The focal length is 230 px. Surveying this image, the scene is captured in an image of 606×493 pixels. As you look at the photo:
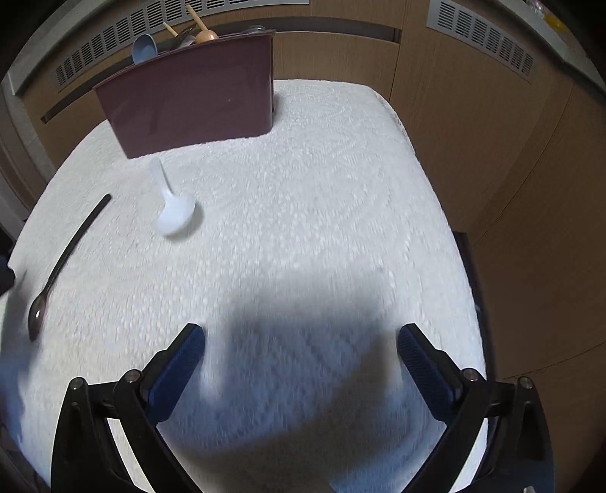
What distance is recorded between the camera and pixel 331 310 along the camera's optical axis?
0.119 metres

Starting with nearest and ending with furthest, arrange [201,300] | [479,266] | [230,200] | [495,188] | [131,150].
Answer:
[201,300], [230,200], [131,150], [495,188], [479,266]

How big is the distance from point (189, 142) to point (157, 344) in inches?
7.59

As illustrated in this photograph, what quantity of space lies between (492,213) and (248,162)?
2.332 feet

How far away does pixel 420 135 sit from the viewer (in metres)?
0.393

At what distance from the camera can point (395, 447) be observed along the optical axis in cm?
8.0

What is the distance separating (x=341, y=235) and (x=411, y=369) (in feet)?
0.291

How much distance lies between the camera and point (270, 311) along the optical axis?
4.68 inches

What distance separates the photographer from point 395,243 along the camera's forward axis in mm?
141

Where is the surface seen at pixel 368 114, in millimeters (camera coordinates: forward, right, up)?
(238, 82, 173)

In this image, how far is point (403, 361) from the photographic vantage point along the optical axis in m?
0.100

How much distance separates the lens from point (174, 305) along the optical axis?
118mm

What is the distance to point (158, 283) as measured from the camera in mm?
125

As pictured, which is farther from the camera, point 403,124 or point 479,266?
point 479,266

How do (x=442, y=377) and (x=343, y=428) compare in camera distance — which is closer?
(x=442, y=377)

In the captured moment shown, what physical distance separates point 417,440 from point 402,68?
478 mm

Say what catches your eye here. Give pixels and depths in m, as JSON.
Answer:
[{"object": "white spoon", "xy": [172, 210], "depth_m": 0.155}, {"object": "maroon bin", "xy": [189, 99], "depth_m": 0.157}]

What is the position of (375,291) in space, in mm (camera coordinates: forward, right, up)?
(125, 42, -19)
